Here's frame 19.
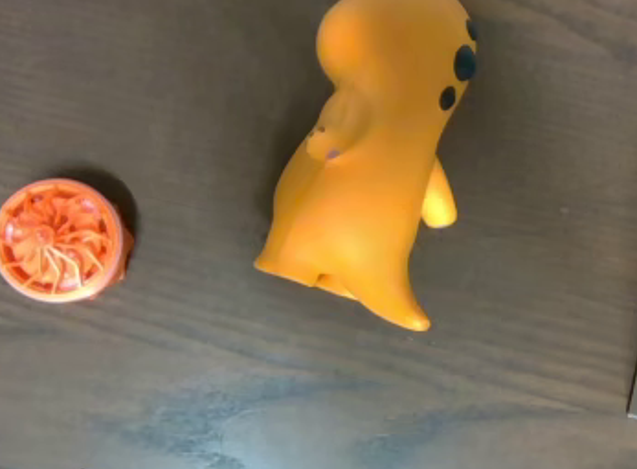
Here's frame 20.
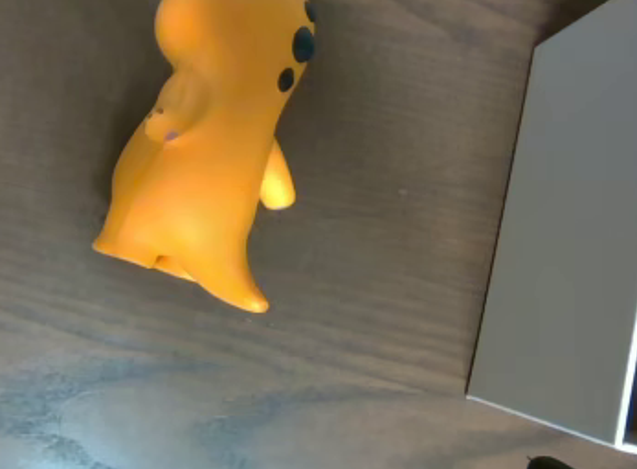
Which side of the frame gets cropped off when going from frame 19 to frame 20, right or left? Left.
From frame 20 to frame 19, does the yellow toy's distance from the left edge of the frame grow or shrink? Grow.
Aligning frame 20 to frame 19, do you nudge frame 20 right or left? Right.
